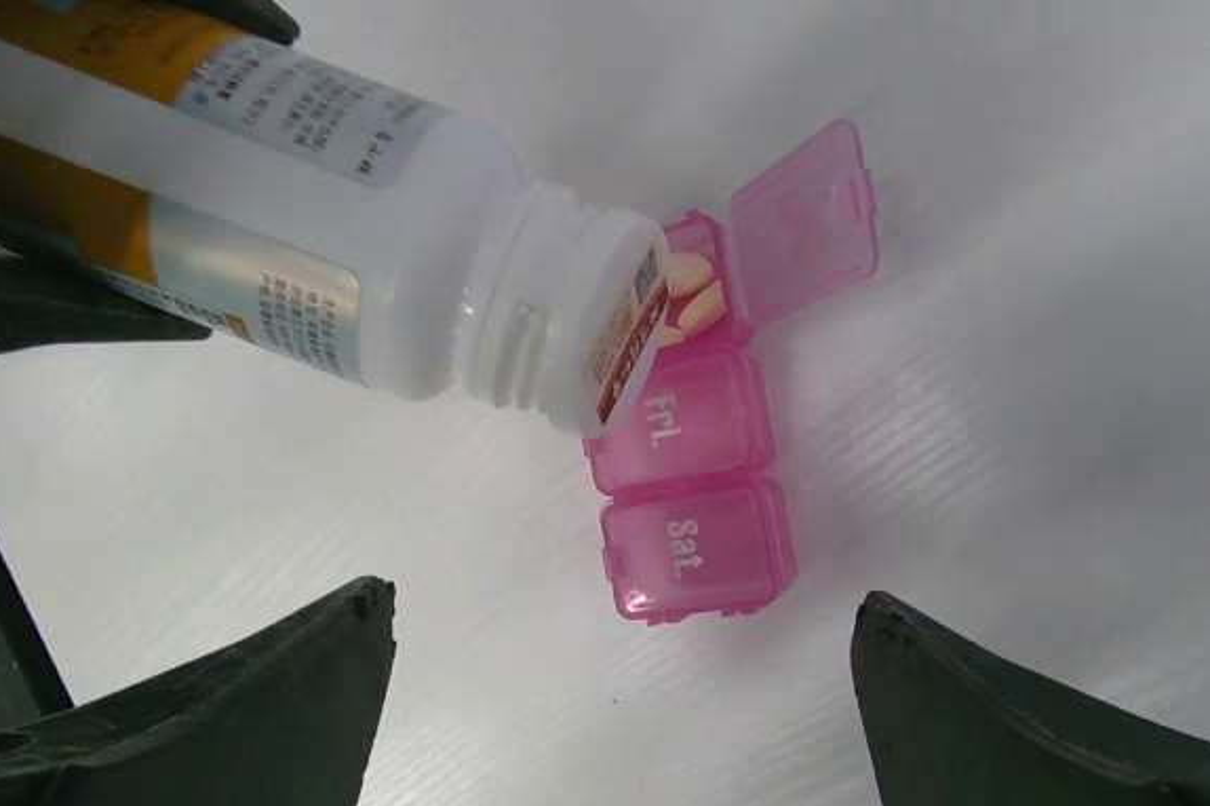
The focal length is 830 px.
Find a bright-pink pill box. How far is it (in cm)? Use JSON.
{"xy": [698, 539], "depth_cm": 17.6}
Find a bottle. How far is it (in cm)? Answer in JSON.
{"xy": [342, 222], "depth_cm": 12.2}
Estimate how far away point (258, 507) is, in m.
0.26
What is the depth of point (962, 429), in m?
0.17
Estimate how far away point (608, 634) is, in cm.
21.2
